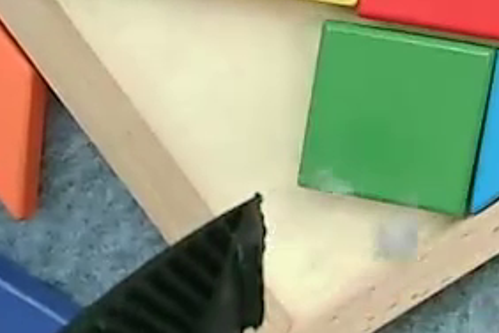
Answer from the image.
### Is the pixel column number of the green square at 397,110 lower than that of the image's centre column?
no

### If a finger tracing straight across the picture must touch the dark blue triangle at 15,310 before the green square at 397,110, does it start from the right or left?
left

